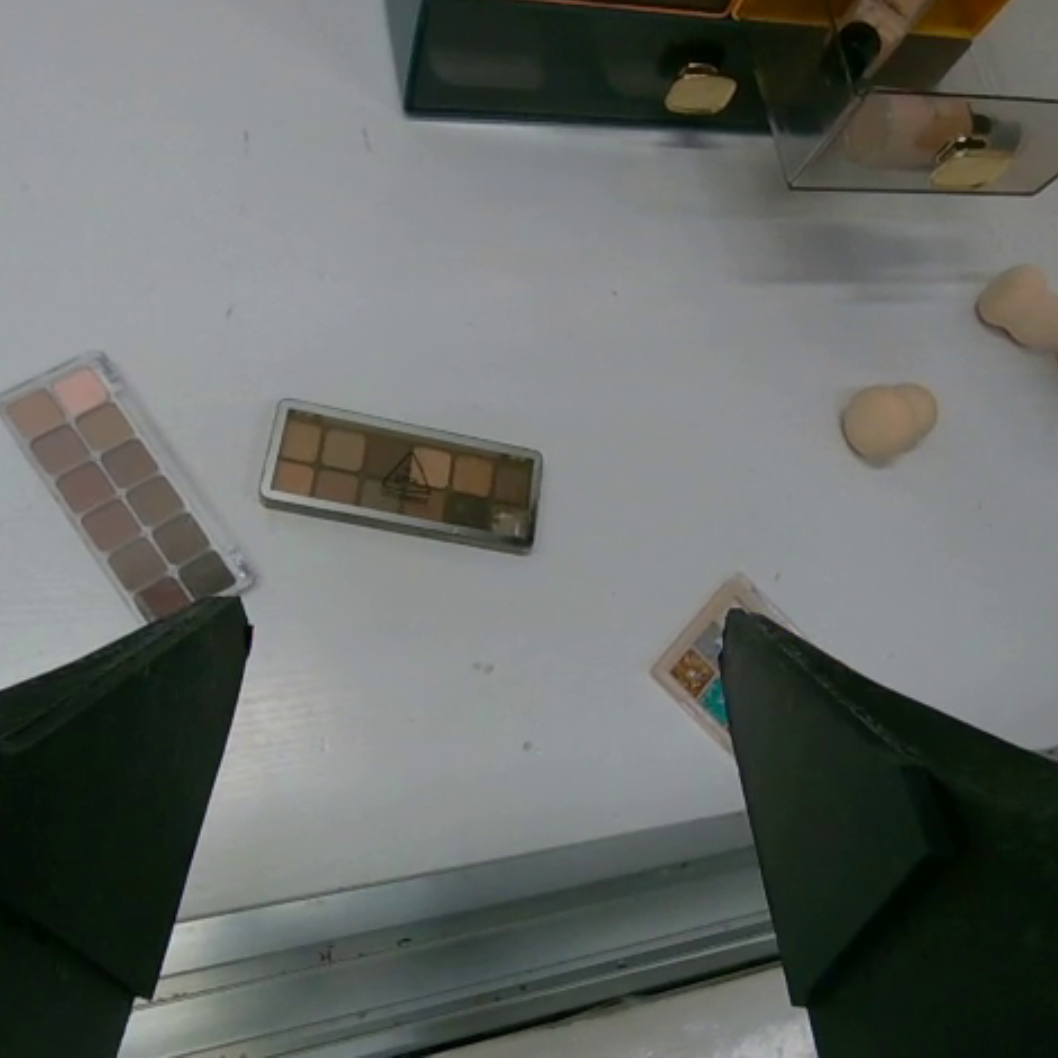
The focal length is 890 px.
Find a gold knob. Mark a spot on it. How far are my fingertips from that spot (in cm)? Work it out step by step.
Where the fingertips would meet: at (477, 625), depth ≈ 14.9 cm
Gold knob: at (701, 91), depth ≈ 49.6 cm
Forward = object depth - fingertip depth = 49.6 - 14.9 = 34.7 cm
Right of the fingertips ≈ 11.2 cm
Down from the fingertips ≈ -26.2 cm
Distance = sqrt(forward^2 + right^2 + down^2) = sqrt(34.7^2 + 11.2^2 + (-26.2)^2) = 44.9 cm
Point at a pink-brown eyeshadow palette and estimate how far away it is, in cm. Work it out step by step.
Location: (75, 417)
Opposite edges: (73, 526), (172, 459)
Span in the image = sqrt((172 - 73)^2 + (526 - 459)^2) = 120 px
Actual span ≈ 5.0 cm
Distance = focal length * actual span / span in the image = 890 * 5.0 / 120 = 37.1 cm
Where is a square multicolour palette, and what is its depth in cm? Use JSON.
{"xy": [685, 669], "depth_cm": 42.6}
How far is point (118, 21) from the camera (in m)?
0.468
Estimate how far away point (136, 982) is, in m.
0.110
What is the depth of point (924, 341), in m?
0.536
